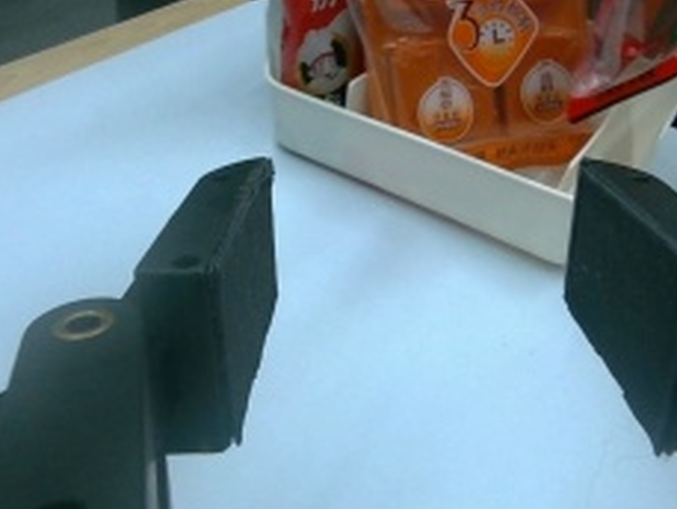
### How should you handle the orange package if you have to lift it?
Grip it gently, without crushing it.

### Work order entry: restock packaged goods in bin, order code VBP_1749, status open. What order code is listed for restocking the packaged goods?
VBP_1749

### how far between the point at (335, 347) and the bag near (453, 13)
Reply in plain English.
I get 8 inches.

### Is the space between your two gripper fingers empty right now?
Yes, your fingers are open with nothing held between them.

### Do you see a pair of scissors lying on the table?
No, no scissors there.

